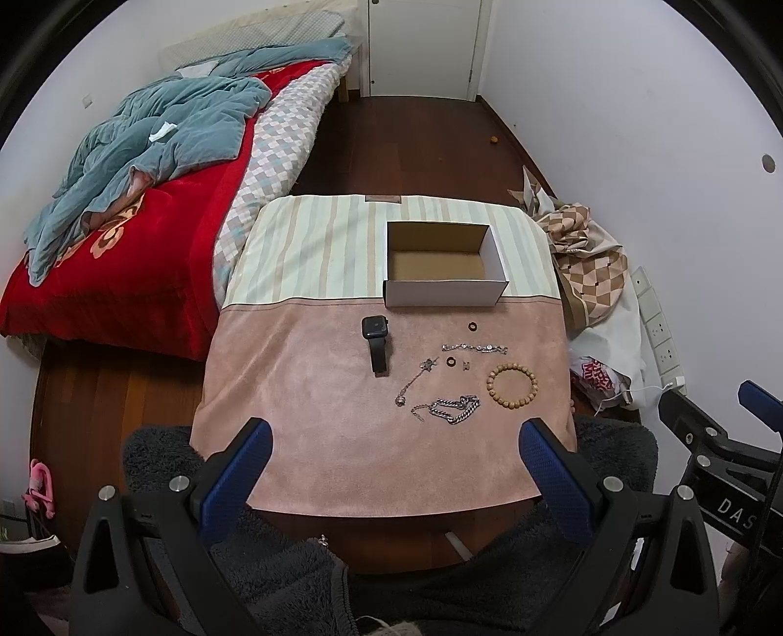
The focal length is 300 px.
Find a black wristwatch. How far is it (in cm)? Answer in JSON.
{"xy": [373, 325], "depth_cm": 39.7}
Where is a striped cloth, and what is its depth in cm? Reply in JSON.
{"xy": [322, 248], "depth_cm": 50.7}
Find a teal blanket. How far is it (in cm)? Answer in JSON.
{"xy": [210, 109], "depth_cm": 57.4}
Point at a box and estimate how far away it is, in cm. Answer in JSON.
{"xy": [439, 263], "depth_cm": 50.1}
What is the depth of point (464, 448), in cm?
37.0
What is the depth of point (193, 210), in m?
0.487
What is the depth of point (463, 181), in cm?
131.3
